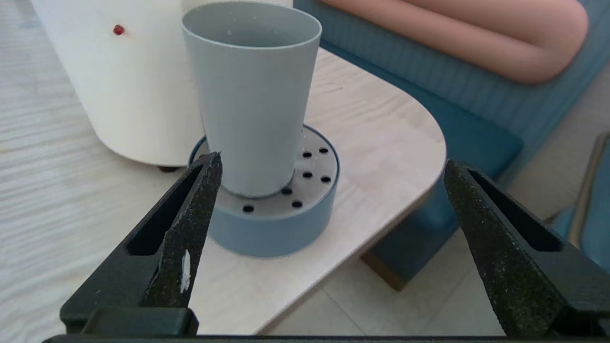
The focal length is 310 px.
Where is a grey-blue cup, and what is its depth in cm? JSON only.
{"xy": [252, 95], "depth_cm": 16.3}
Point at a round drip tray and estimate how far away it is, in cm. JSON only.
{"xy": [272, 234], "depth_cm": 21.7}
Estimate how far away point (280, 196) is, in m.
0.221
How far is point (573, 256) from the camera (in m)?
0.080
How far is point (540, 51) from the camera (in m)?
0.774
